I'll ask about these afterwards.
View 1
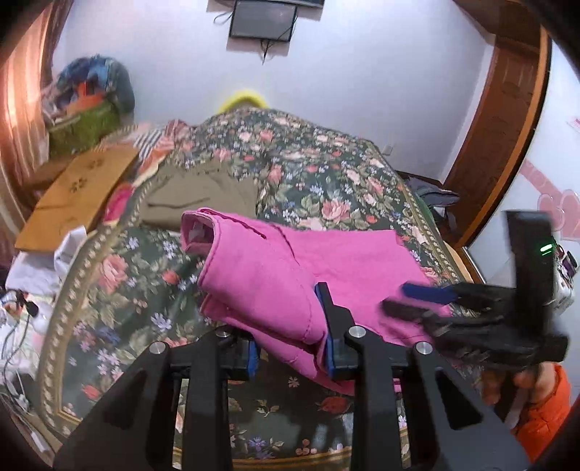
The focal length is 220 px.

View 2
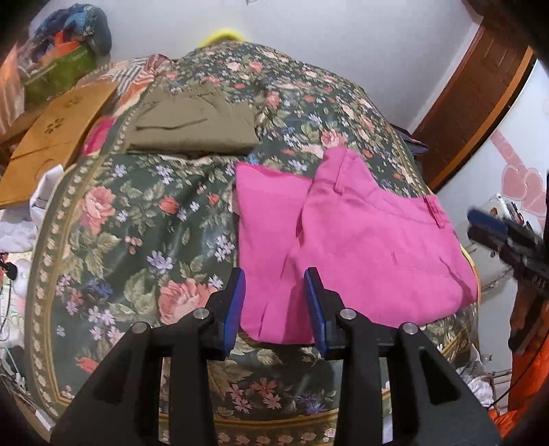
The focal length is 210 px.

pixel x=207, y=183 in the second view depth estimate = 25.6cm.
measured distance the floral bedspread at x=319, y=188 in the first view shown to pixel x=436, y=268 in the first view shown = 30.0cm.
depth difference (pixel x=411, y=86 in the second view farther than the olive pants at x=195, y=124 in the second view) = 118.4cm.
